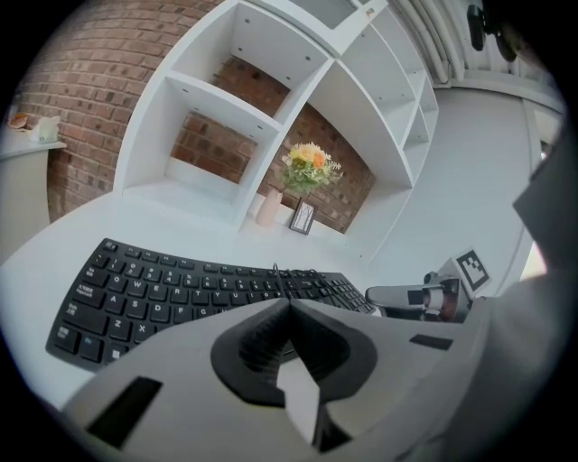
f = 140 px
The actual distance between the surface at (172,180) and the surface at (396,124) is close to 876 mm.
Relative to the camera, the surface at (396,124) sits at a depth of 402 mm.
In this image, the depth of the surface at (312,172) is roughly 310 mm.
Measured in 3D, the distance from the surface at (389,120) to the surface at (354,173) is 362 mm.
